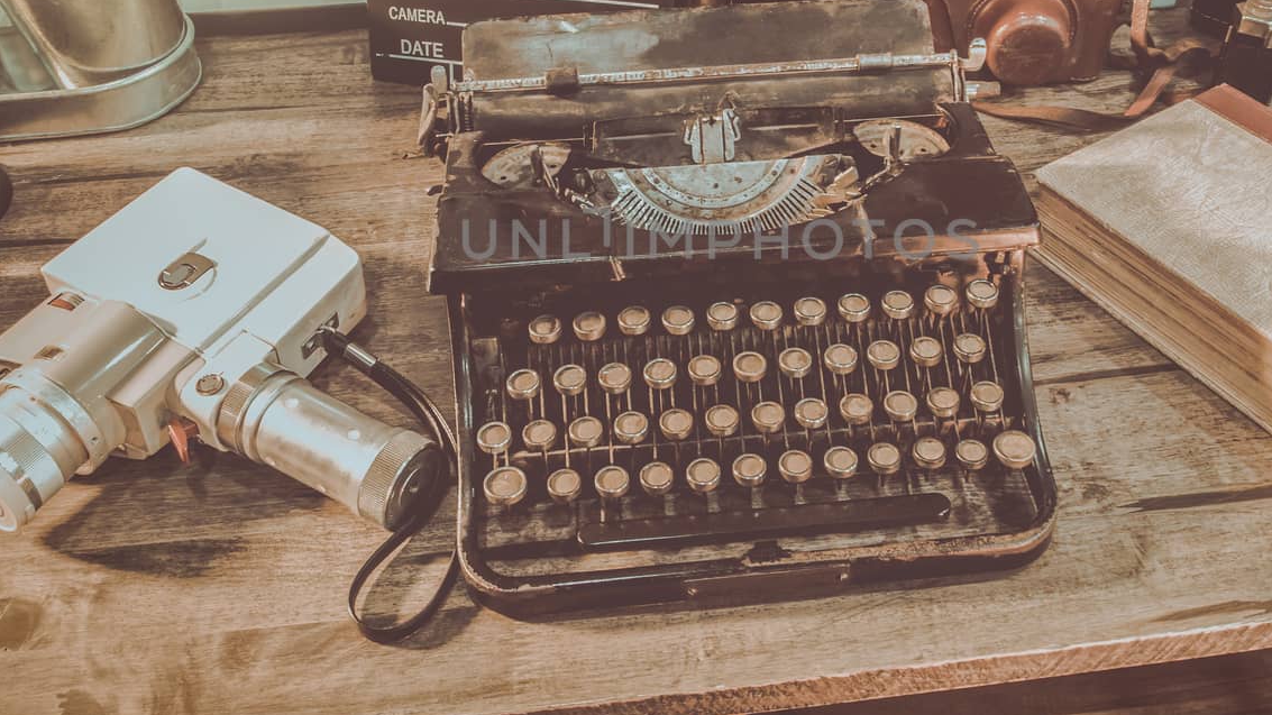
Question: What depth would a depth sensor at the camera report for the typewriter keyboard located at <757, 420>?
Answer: Looks like 663 mm.

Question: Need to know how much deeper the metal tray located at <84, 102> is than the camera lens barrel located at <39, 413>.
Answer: My estimate is 236 mm.

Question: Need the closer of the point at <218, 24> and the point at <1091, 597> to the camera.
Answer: The point at <1091, 597> is in front.

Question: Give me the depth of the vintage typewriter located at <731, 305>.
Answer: The camera is 686 mm from the vintage typewriter located at <731, 305>.

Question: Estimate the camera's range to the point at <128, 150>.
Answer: 862 mm, roughly.

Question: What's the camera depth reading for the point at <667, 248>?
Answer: I'd say 663 mm.

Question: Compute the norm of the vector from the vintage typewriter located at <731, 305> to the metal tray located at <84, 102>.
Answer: It's about 433 mm.

